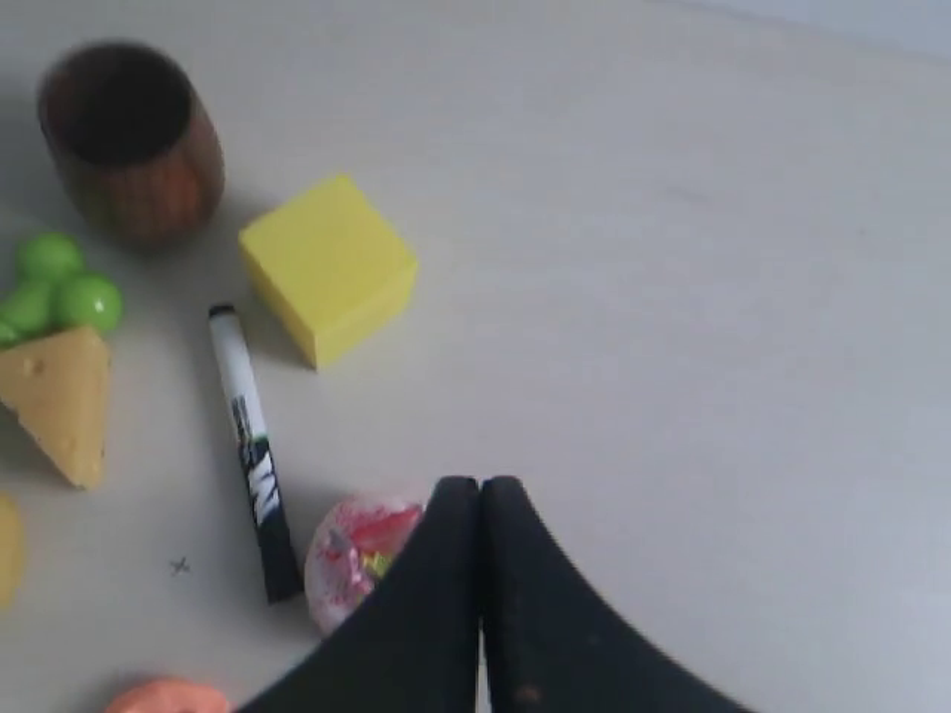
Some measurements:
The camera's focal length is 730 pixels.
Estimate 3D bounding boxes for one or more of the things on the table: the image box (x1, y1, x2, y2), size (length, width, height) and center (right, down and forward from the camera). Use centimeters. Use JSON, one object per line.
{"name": "yellow object", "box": [241, 175, 418, 368], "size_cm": [6.6, 6.4, 5.8], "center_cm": [-7.1, -3.8, 36.1]}
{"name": "brown cup", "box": [37, 42, 224, 251], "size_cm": [7.8, 6.7, 7.6], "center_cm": [-16.0, -9.7, 35.2]}

